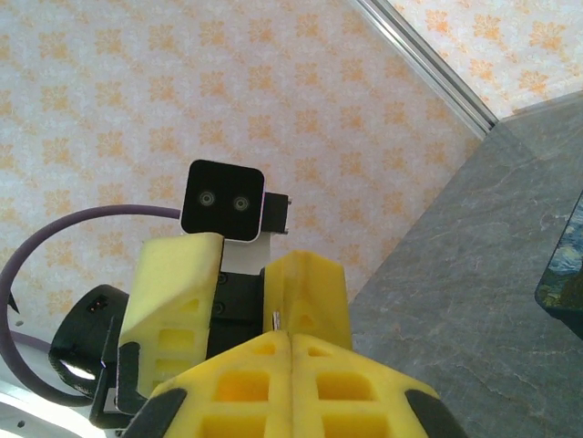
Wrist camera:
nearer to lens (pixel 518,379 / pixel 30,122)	pixel 518,379
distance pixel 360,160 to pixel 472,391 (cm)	49.1
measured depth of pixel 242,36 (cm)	68.5
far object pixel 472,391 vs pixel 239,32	pixel 239,32
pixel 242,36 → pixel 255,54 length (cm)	4.1
